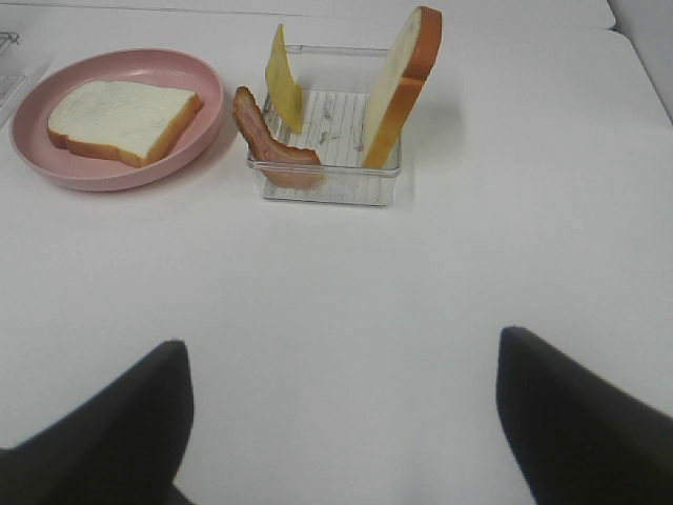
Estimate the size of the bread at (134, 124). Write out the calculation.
True size ≈ 13.6 cm
Opposite edges: (52, 112), (182, 131)
Size in the image = √((182 - 52)² + (131 - 112)²) = 131 px
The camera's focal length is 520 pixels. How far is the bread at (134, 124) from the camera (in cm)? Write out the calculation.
Depth = focal length · true size / size in the image = 520 · 13.6 / 131 = 54.0 cm
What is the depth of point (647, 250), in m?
0.442
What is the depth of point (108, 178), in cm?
46.4
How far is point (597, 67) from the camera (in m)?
0.613
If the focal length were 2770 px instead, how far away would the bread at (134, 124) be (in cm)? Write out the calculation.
Depth = focal length · true size / size in the image = 2770 · 13.6 / 131 = 287.6 cm
